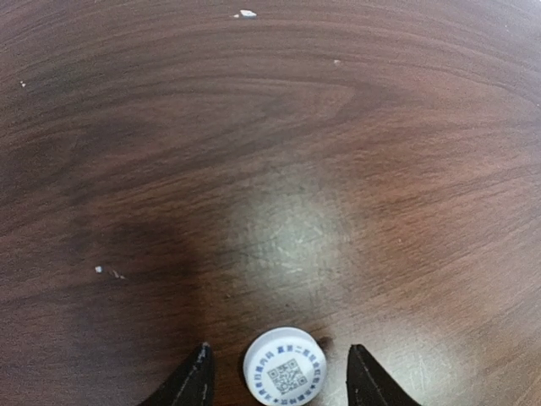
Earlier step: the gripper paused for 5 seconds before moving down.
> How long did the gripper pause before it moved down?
The gripper paused for 5 seconds.
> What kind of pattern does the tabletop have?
It has a dark brown wood-grain pattern with curving streaks.
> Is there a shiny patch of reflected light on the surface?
Yes, there is.
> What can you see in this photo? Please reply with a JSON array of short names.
["round white cap-like object", "dark wooden surface", "two black gripper fingers"]
> Work out how far the spot at (304, 241) is from the camera's viewpoint. Give it in mm. A rough figure will do. Just the number.
110
